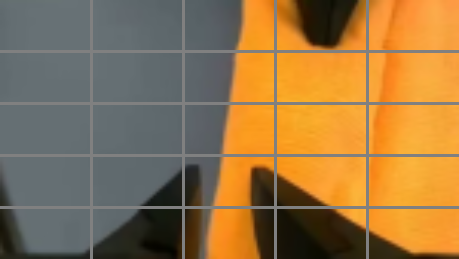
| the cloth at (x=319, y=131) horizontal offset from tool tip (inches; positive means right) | 1.4 |
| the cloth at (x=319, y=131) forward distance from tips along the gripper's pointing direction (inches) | 0.8 |
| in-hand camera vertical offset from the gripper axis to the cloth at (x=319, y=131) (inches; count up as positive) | 0.4 |
